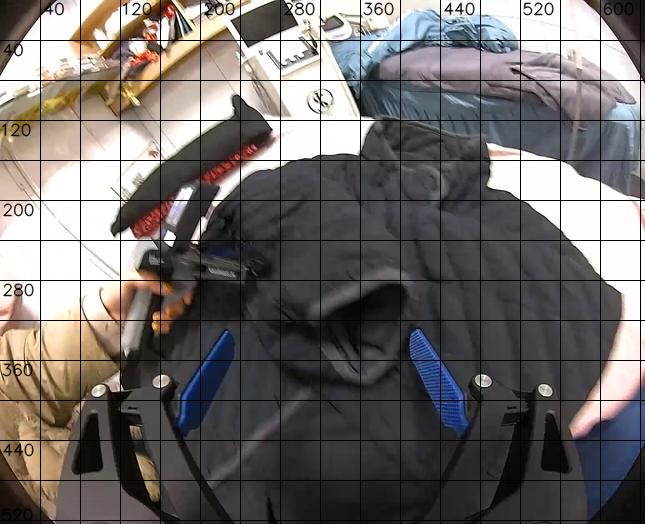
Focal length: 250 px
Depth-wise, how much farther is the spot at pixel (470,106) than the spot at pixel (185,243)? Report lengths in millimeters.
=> 387
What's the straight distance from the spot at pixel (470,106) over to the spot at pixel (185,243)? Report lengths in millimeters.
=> 946
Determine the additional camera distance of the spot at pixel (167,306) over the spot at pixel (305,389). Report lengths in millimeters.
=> 64
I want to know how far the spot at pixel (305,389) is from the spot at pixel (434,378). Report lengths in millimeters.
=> 135
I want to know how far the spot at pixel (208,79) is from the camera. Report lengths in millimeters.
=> 1215
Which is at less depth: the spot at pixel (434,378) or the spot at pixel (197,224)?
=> spot at pixel (434,378)
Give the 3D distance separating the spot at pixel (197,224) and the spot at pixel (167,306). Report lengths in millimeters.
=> 110
